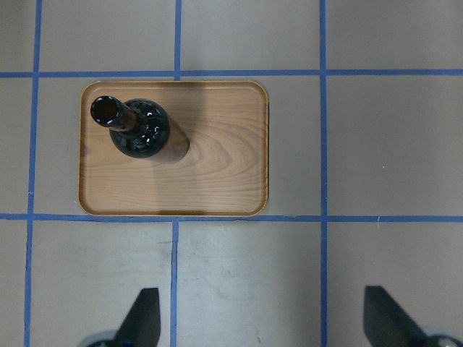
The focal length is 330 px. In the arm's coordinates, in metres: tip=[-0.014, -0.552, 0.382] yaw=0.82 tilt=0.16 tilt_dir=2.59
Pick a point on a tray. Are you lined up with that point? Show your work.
Tray: pixel (221, 177)
Going straight down, the gripper lands at: (248, 221)
Offset right in the image ≈ -0.045 m
Offset up in the image ≈ 0.072 m
Image right, in the arm's axes = (cos(yaw), sin(yaw)) = (cos(0.82), sin(0.82)) = (0.682, 0.731)
Image up, in the arm's axes = (-sin(yaw), cos(yaw)) = (-0.731, 0.682)
Move = offset right · image right + offset up · image up = -0.045 · (0.682, 0.731) + 0.072 · (-0.731, 0.682) = (-0.083, 0.016) m
Goal = tip + move = (-0.014, -0.552) + (-0.083, 0.016) = (-0.097, -0.536) m
Length of the move = √((-0.083)² + 0.016²) = 0.085 m
Lined up (within 0.02 m)? 0.085 ≥ 0.02, so no
